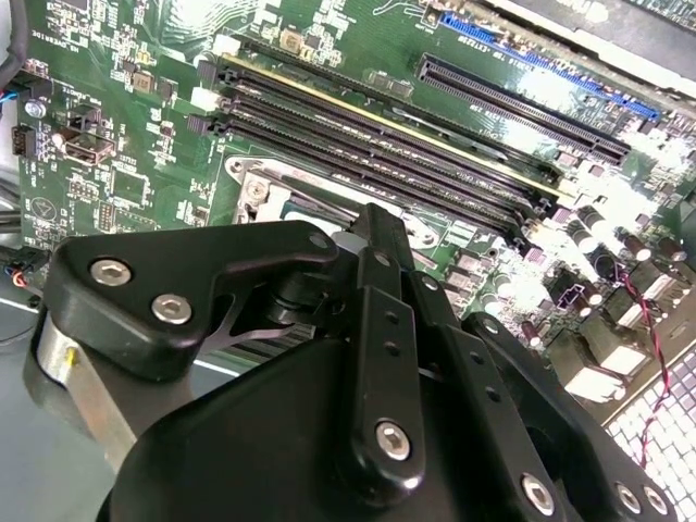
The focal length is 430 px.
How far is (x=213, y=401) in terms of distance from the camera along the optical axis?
6.7 centimetres

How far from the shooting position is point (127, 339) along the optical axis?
0.069m

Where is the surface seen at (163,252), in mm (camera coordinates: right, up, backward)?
(-36, 1, -85)

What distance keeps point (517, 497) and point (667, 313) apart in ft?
0.613

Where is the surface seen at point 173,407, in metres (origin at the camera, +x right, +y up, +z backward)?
(-0.029, -0.025, -0.071)

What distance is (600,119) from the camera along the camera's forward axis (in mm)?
173

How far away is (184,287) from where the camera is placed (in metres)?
0.079

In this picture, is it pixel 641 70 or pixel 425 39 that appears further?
pixel 425 39

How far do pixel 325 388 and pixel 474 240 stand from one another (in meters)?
0.146

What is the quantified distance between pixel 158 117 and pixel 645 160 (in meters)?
0.209

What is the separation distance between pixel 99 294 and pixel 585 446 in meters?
0.099

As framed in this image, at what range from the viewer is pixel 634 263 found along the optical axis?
8.09 inches

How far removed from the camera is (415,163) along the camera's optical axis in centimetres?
18.4

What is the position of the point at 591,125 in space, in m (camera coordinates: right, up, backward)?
(0.100, 0.054, -0.175)

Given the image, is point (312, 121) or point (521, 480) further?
point (312, 121)

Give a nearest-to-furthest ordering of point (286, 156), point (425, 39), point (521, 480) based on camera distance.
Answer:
point (521, 480) < point (425, 39) < point (286, 156)

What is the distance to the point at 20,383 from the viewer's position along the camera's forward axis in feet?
0.667

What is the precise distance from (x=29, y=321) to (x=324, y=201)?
0.175 m

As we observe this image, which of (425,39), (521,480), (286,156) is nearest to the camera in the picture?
(521,480)

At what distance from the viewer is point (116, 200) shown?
0.206m

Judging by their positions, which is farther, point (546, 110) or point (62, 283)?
point (546, 110)

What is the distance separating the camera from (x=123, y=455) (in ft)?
0.217

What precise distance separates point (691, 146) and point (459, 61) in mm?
104
